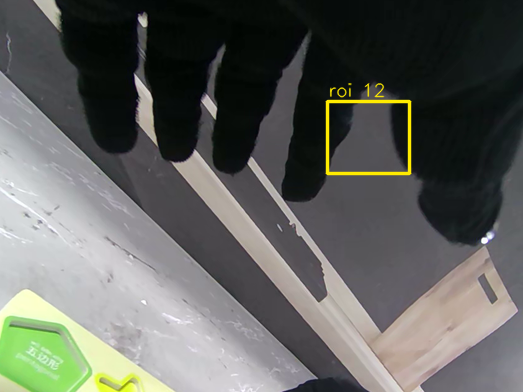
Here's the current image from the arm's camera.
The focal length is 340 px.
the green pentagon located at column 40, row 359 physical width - 46 mm
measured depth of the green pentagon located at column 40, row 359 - 162 mm
